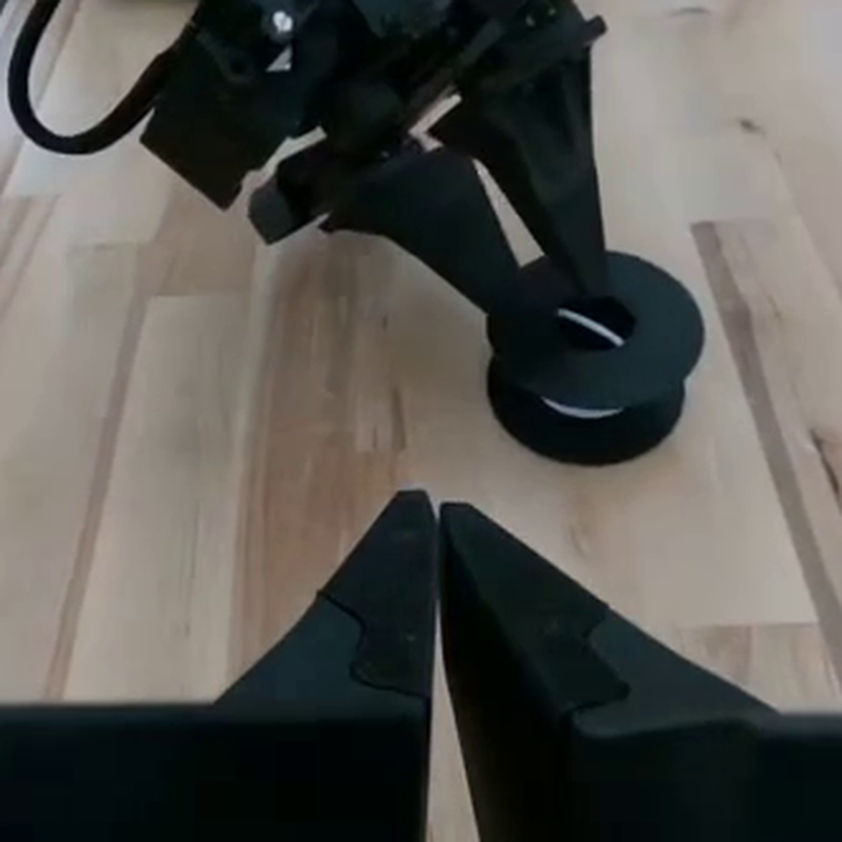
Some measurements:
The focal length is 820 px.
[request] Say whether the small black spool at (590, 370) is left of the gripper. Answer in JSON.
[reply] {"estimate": false}
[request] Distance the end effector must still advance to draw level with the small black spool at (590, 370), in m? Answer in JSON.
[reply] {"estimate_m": 0.142}
